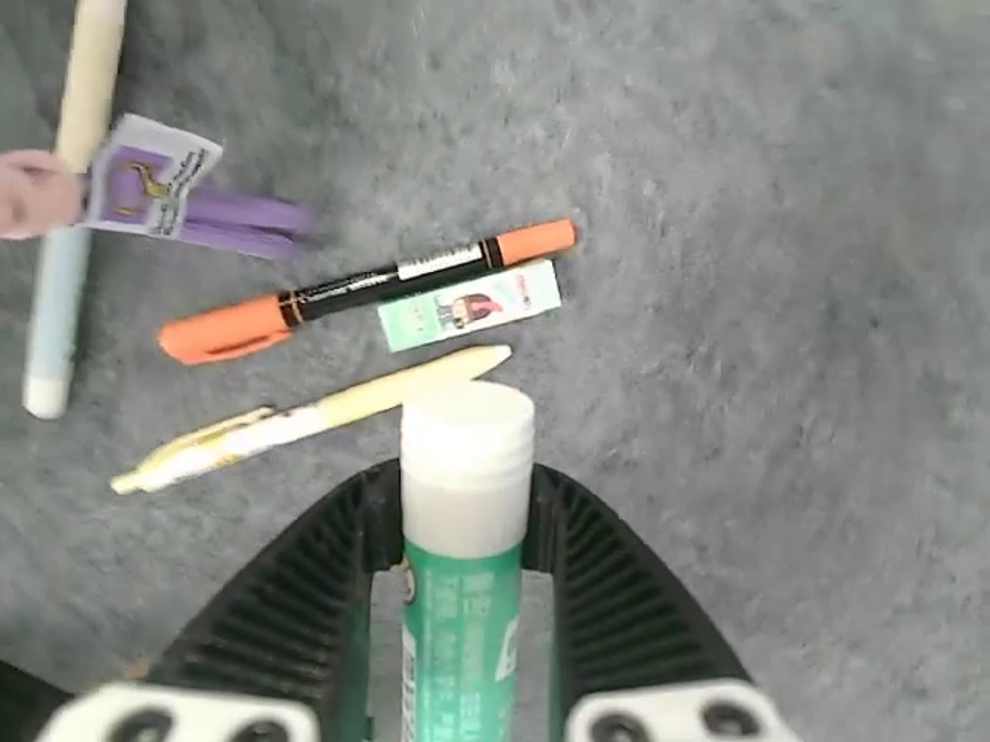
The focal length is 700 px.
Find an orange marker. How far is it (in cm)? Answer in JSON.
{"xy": [364, 288], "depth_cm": 22.9}
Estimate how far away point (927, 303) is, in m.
0.260
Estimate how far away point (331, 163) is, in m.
0.228
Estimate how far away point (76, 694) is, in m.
0.264
